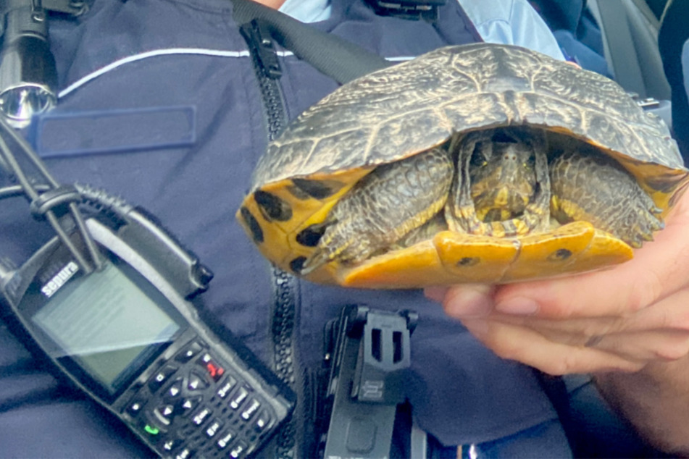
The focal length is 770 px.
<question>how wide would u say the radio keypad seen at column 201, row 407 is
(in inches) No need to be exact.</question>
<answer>2</answer>
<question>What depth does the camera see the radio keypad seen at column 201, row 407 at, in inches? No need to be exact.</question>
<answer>12</answer>
